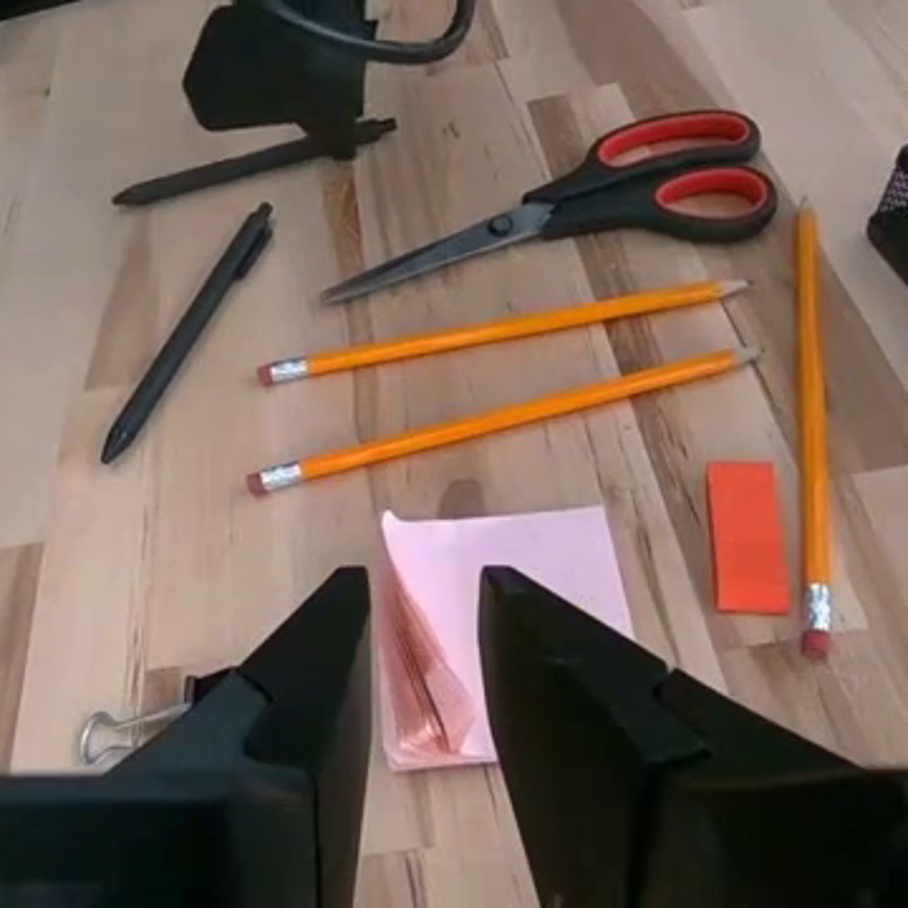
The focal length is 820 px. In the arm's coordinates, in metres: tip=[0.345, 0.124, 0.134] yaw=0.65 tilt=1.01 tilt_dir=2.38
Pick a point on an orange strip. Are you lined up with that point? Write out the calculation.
Orange strip: pixel (747, 535)
Going straight down, the gripper lands at: (524, 824)
Offset right in the image ~ 0.077 m
Offset up in the image ~ 0.078 m
Image right, in the arm's axes = (cos(yaw), sin(yaw)) = (cos(0.65), sin(0.65)) = (0.796, 0.605)
Image up, in the arm's axes = (-sin(yaw), cos(yaw)) = (-0.605, 0.796)
Move = offset right * image right + offset up * image up = 0.077 * (0.796, 0.605) + 0.078 * (-0.605, 0.796) = (0.014, 0.109) m
Target = tip + move = (0.345, 0.124) + (0.014, 0.109) = (0.359, 0.233) m
Distance to move = sqrt(0.014**2 + 0.109**2) = 0.110 m
Lined up (within 0.02 m)? 0.110 >= 0.02, so no
